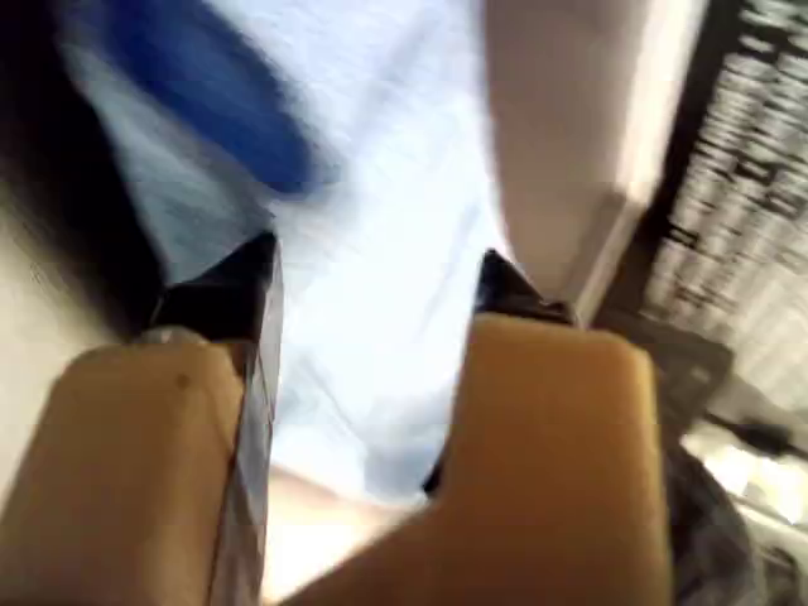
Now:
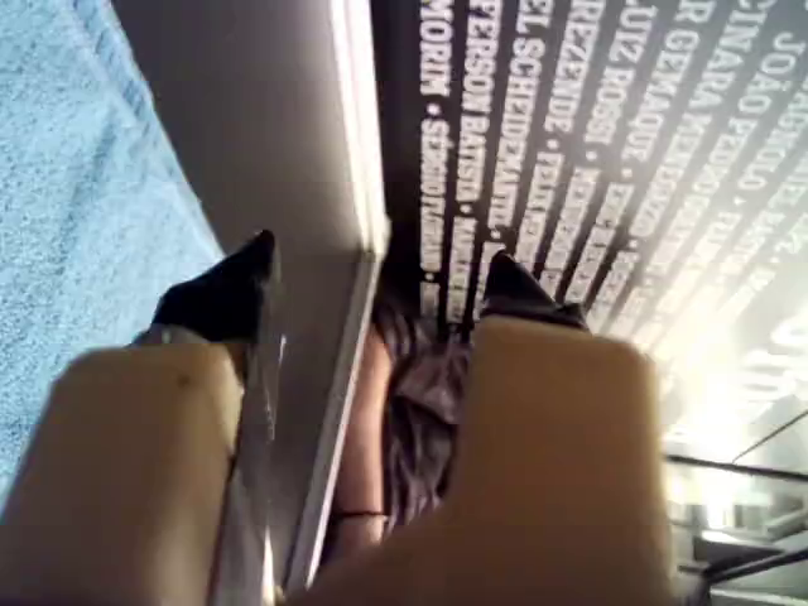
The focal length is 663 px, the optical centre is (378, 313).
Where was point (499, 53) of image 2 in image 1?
out of view
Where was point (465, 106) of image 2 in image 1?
[795, 43]
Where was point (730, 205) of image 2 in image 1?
out of view
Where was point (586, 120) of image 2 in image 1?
out of view
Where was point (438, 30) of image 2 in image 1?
out of view
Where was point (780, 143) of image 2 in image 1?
out of view
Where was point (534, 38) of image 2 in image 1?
out of view
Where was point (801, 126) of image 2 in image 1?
out of view
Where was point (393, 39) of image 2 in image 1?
out of view
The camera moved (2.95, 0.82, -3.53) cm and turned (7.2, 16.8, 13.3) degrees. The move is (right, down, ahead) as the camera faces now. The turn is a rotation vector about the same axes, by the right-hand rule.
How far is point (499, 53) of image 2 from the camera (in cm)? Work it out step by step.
Match in image 1: out of view, so can't triangulate
Depth by eye ≈ 63.1 cm
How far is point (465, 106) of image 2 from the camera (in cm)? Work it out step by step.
Match in image 1: (795, 43)
Lens distortion: small
Corrected for the turn = (795, 43) rotated by (-7.2, -16.8, -13.3) degrees = (499, 105)
Parallax in x = 499 − 465 = 34 px
Pixels from centre = 499 − 378 = 121 px
Depth = (focal length × move right − pixels from centre × move ahead) ÷ parallax = (663 × 2.95 − 121 × (-3.53)) ÷ 34 = (1955.85 − (-427.13)) ÷ 34 = 2382.98 ÷ 34 = 70.1 cm
